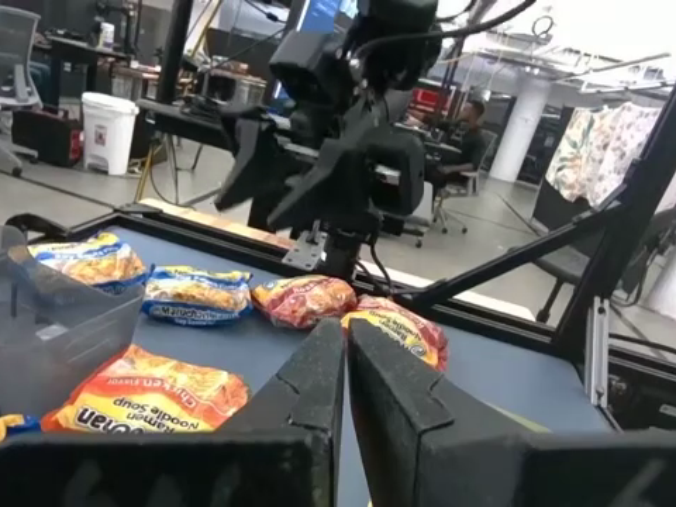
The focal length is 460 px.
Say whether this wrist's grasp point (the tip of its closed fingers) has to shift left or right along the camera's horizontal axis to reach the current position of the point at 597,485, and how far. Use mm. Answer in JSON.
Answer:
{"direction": "right", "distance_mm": 19}

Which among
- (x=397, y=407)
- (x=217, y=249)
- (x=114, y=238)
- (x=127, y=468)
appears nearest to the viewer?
(x=127, y=468)

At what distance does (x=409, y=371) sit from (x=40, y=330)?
47.1cm

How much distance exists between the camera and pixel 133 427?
1.024 feet

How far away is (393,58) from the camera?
14.17 inches

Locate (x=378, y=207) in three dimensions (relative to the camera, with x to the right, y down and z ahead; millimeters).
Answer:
(29, -34, 347)

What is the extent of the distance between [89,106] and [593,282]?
390.1cm

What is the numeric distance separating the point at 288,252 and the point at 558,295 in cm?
192.1

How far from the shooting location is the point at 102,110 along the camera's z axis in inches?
139.06

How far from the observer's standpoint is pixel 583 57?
4.288 m

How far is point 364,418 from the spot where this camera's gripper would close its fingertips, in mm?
25

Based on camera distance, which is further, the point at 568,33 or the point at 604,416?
the point at 568,33

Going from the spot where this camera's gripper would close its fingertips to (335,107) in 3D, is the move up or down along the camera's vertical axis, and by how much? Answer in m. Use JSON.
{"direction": "up", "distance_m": 0.129}

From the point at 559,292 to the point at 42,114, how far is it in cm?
381.8

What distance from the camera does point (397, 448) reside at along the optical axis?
68mm

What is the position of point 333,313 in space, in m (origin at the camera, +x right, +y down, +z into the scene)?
(-0.007, 0.073, 0.559)

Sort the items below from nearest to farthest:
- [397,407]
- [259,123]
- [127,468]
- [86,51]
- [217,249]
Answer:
[127,468]
[397,407]
[259,123]
[217,249]
[86,51]

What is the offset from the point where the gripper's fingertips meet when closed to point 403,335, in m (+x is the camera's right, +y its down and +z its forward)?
(0.074, 0.077, 0.437)

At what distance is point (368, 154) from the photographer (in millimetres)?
316

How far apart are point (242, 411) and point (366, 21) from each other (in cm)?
34.6

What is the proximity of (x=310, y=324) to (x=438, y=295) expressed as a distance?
0.810ft

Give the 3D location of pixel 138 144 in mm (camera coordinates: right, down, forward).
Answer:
(-1767, -966, 3911)

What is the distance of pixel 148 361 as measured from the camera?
375mm

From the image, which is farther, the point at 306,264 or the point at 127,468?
the point at 306,264

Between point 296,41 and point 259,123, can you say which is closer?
point 296,41

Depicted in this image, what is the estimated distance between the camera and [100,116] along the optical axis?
354.5cm

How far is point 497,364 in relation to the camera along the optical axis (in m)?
0.621
